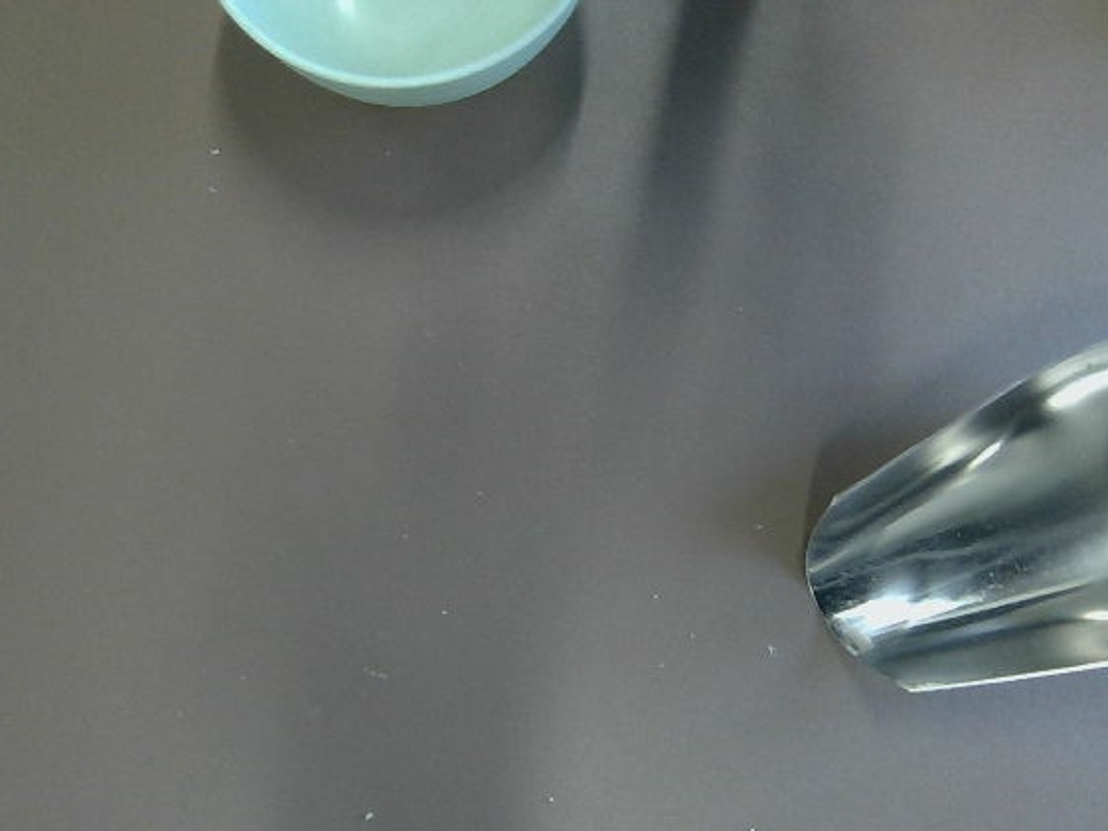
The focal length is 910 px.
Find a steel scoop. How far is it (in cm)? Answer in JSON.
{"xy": [988, 561], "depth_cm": 30.4}
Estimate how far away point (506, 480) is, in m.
0.327
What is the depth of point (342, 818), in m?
0.324
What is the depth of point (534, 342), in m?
0.329
